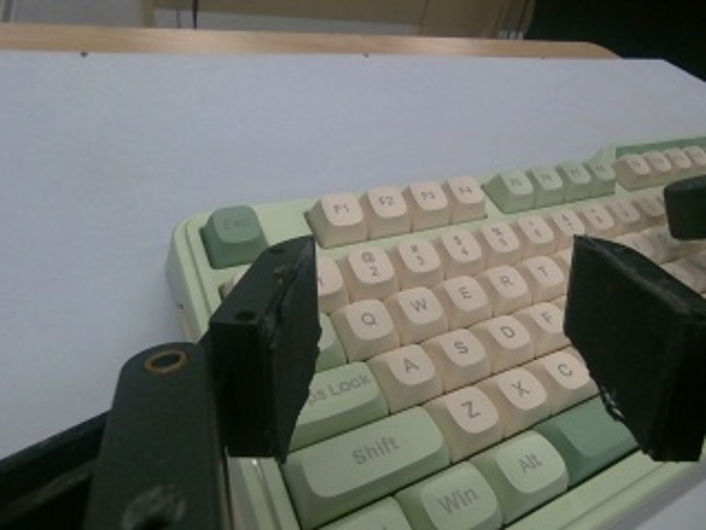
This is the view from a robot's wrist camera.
**From the camera's point of view, which is nearer: the keyboard at <391, 208> or the spot at pixel <437, 440>? Answer in a sentence.**
Of the keyboard at <391, 208> and the spot at pixel <437, 440>, the camera is closer to the spot at pixel <437, 440>.

**From the camera's point of view, which is nearer: the spot at pixel <239, 396> or the spot at pixel <325, 175>? Answer in a sentence.**
Of the spot at pixel <239, 396> and the spot at pixel <325, 175>, the camera is closer to the spot at pixel <239, 396>.

**From the camera's point of view, which is nearer: the spot at pixel <537, 51> or the spot at pixel <212, 146>? Answer in a sentence.**
Of the spot at pixel <537, 51> and the spot at pixel <212, 146>, the camera is closer to the spot at pixel <212, 146>.

**From the camera's point of view, which is nearer: the spot at pixel <484, 67> or the spot at pixel <570, 215>? Answer in a sentence.**
Of the spot at pixel <484, 67> and the spot at pixel <570, 215>, the camera is closer to the spot at pixel <570, 215>.

**Measure the straight-line distance from the spot at pixel <537, 51> to the spot at pixel <437, 440>. [millimeters] Answer in a sentence.**
The spot at pixel <537, 51> and the spot at pixel <437, 440> sit about 539 millimeters from each other.

**Between the keyboard at <391, 208> and the spot at pixel <570, 215>, how far is it in millimeters? Reply in plain English.**
Straight-line distance, the spot at pixel <570, 215> to the keyboard at <391, 208>: 82 millimeters.

